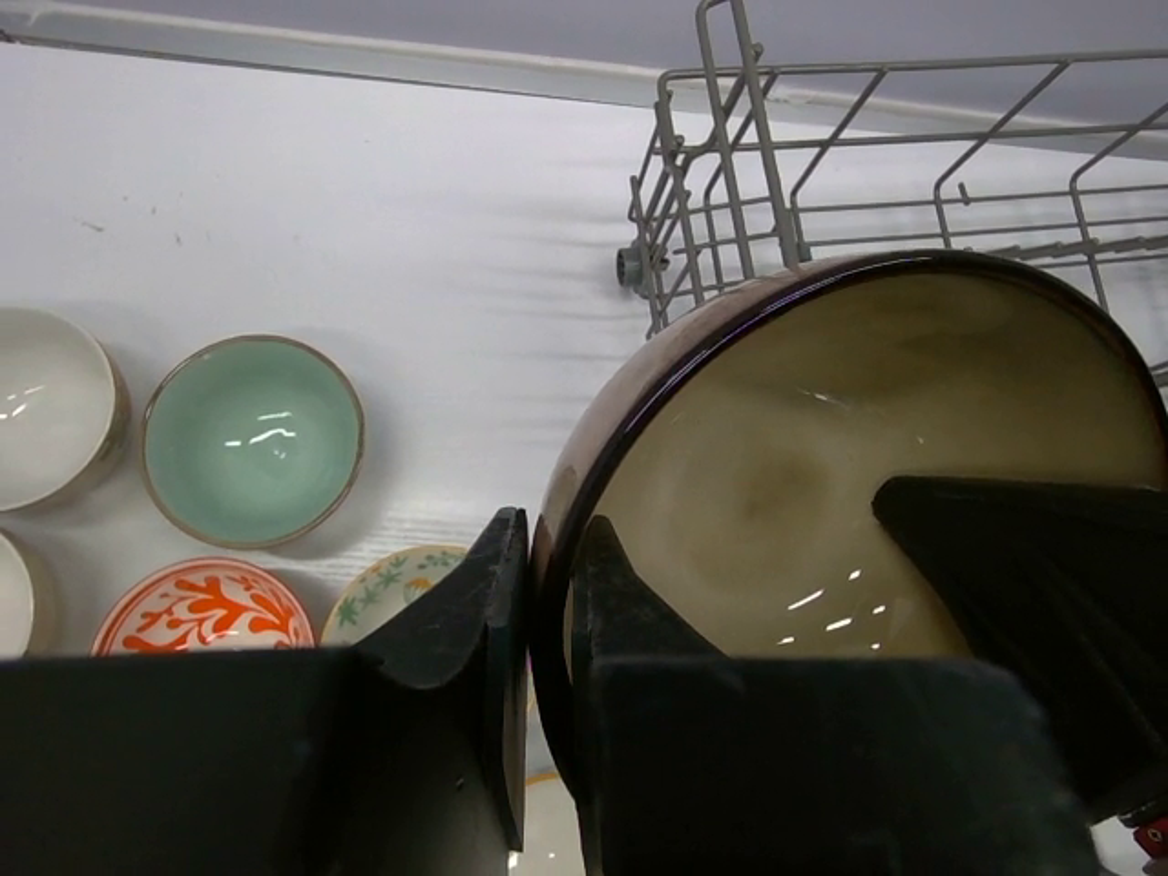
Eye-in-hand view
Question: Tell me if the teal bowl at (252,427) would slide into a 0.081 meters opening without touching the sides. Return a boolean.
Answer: false

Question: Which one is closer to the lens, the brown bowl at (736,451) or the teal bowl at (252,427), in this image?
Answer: brown bowl

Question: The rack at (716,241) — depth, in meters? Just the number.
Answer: 0.490

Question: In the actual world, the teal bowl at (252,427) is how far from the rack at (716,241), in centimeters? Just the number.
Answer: 32.3

